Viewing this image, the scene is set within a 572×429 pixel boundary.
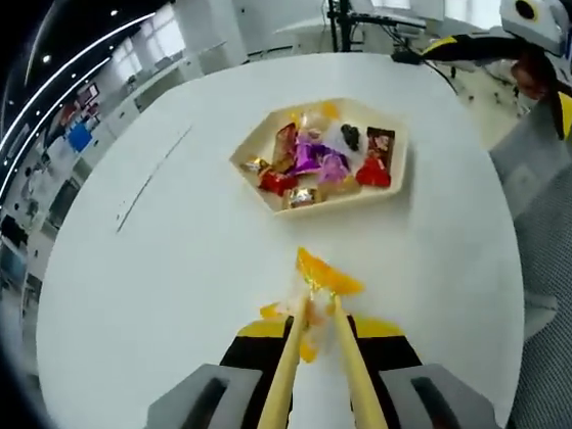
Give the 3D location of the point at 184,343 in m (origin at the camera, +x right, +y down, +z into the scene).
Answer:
(-0.108, 0.127, 0.174)

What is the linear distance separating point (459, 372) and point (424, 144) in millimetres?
277

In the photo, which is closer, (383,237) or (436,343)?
(436,343)

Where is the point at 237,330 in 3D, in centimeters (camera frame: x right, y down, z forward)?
(-4.7, 10.3, 17.2)

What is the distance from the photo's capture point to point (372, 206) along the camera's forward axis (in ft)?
0.680

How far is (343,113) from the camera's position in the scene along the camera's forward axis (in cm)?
29.2

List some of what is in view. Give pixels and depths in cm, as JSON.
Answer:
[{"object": "white table", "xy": [157, 269], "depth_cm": 23.5}, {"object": "orange-wrapped candy", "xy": [325, 276], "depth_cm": 14.5}, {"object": "hexagonal beige tray", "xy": [398, 175], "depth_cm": 18.5}]

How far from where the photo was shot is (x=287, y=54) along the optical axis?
3.253 m

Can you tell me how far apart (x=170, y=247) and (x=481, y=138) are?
0.488 m

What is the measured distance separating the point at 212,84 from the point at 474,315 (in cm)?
87.3

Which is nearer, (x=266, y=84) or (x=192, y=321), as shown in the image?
(x=192, y=321)

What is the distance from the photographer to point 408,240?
177mm

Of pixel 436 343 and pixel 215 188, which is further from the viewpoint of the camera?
pixel 215 188

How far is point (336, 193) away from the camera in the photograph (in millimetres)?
216

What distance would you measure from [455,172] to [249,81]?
0.571m

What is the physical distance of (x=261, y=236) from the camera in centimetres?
22.2

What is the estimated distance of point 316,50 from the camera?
5.686ft

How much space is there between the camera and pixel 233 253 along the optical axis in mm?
218
